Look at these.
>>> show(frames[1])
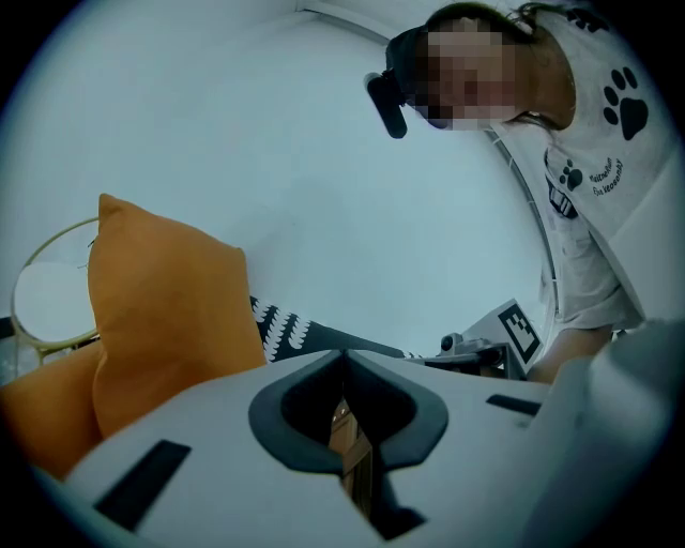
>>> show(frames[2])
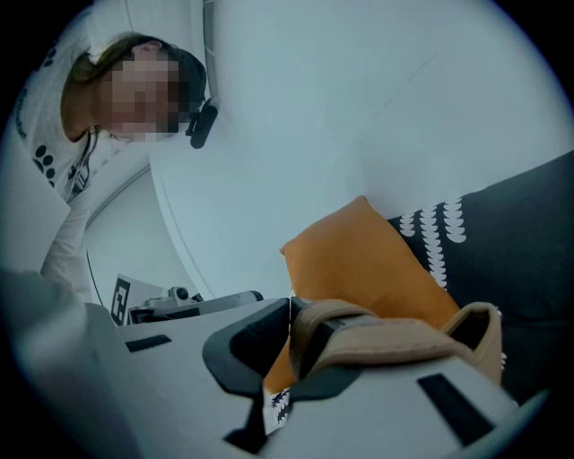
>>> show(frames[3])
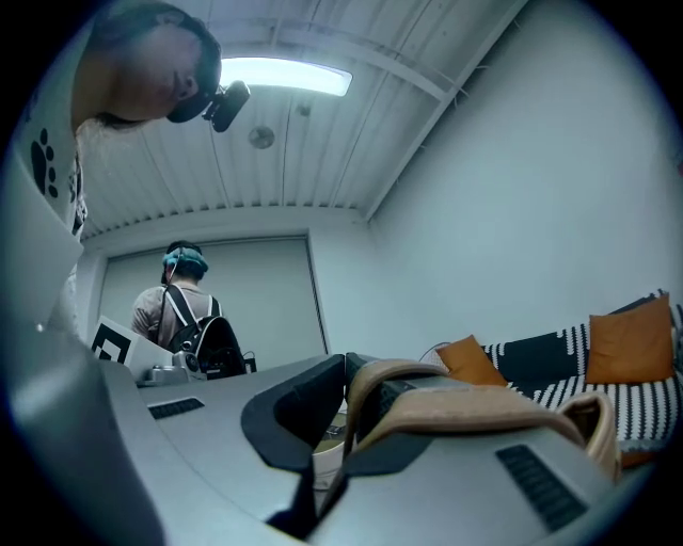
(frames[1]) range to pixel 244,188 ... 50 centimeters.
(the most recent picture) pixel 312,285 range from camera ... 250 centimeters.
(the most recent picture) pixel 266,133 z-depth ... 106 centimeters.
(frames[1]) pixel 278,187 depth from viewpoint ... 54 centimeters.
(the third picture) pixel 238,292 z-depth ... 213 centimeters.
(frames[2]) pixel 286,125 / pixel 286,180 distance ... 37 centimeters.
